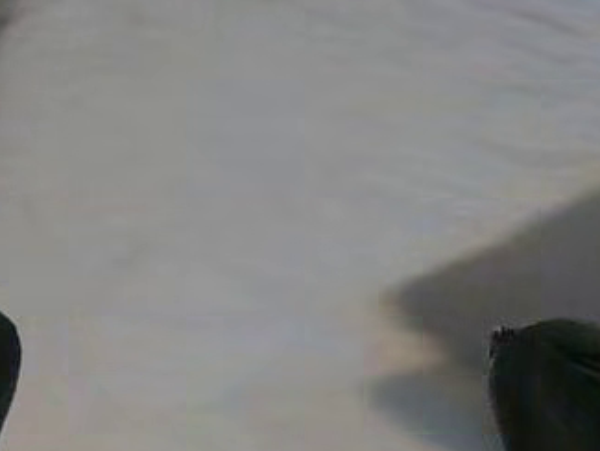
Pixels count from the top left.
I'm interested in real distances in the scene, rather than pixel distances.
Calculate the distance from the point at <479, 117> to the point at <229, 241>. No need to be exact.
about 233 millimetres
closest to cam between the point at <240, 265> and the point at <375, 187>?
the point at <240, 265>
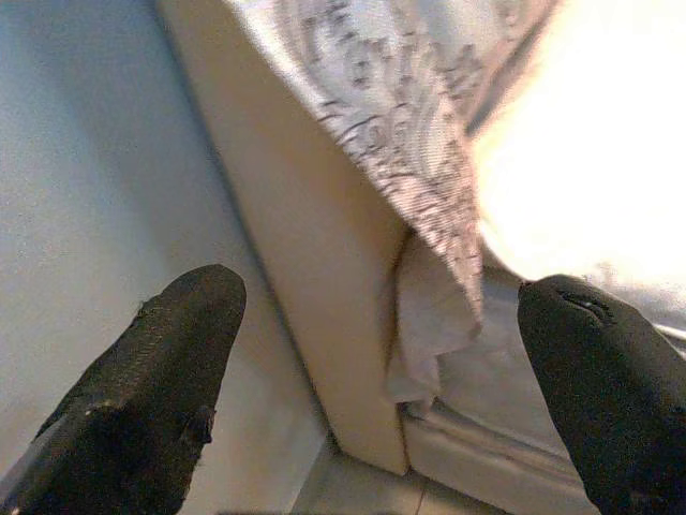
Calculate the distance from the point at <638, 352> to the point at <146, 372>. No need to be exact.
about 75 millimetres
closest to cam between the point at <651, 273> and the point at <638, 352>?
the point at <638, 352>
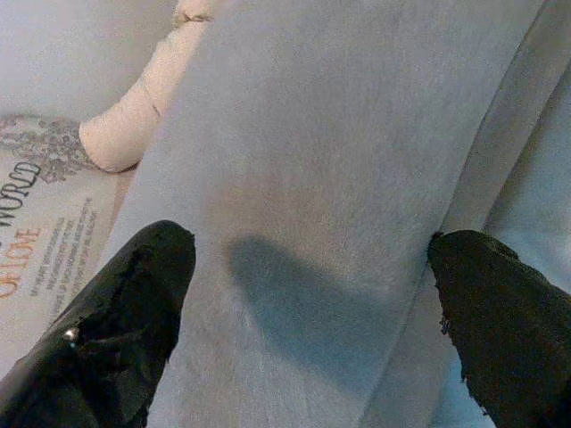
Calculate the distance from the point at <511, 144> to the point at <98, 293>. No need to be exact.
about 114 millimetres
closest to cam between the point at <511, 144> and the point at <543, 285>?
the point at <543, 285>
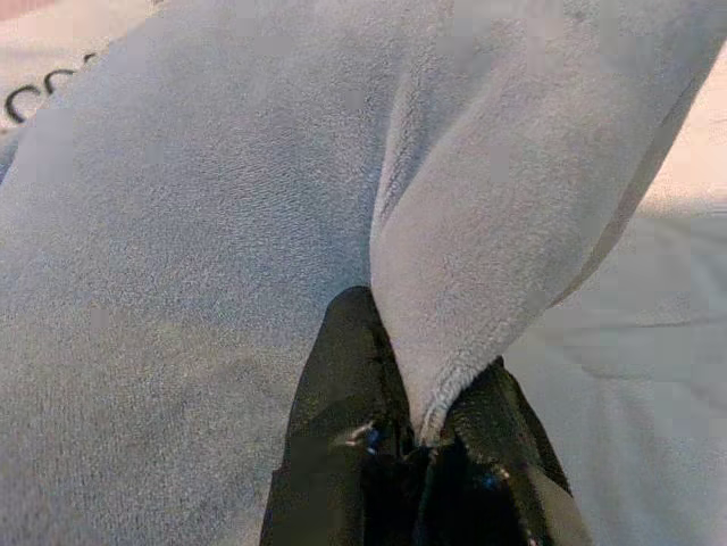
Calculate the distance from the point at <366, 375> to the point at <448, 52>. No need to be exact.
about 70 millimetres
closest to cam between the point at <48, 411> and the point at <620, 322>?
the point at <48, 411>
